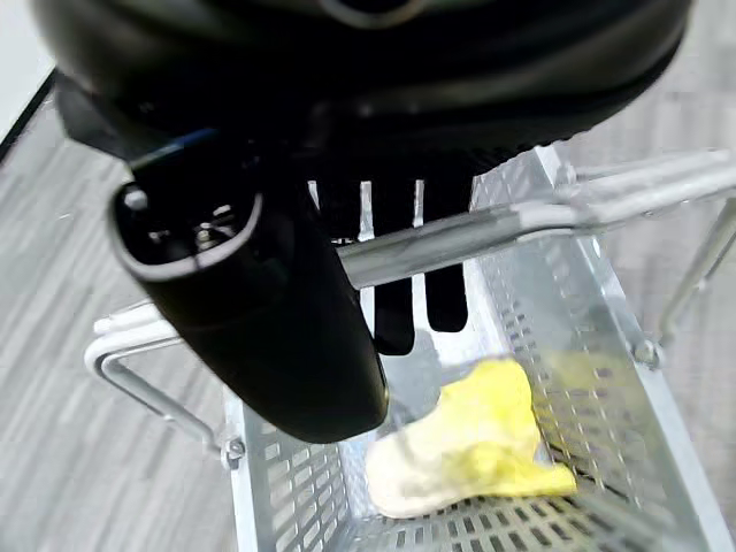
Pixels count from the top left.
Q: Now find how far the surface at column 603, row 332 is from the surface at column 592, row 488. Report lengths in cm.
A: 14.4 cm
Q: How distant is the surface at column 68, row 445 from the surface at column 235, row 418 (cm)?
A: 99.3 cm
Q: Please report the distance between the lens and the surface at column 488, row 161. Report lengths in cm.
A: 7.1 cm
